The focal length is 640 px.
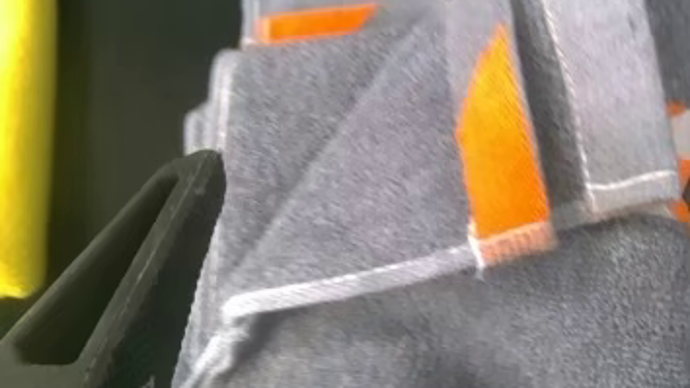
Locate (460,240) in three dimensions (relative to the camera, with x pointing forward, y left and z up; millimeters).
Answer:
(167, -31, -12)

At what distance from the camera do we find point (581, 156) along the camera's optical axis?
15.3cm

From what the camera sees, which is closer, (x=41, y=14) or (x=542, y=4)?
(x=542, y=4)

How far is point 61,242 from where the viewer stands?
284 millimetres

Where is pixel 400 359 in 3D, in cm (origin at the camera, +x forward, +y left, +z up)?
(16.9, -1.5, -4.5)

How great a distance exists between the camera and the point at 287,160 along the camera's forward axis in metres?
0.190

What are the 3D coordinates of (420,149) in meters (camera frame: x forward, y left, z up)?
(0.175, -0.021, 0.012)

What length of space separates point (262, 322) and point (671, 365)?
0.112 metres

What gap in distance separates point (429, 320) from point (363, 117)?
0.060 meters

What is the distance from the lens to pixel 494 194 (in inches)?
6.09

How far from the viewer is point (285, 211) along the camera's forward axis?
188mm

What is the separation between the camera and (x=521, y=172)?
0.151 m

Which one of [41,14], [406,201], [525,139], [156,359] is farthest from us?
[41,14]

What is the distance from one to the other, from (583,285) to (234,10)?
0.186 m

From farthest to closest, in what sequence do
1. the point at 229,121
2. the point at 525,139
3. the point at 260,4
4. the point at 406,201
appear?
1. the point at 260,4
2. the point at 229,121
3. the point at 406,201
4. the point at 525,139

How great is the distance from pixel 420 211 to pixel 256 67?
6.9 cm

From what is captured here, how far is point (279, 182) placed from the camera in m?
0.190

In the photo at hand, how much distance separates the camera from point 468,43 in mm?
166

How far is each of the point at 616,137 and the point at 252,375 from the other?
121 mm

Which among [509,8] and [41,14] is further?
[41,14]

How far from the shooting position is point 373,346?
17.4 centimetres

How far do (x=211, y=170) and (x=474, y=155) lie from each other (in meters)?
0.075

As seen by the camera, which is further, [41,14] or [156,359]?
[41,14]
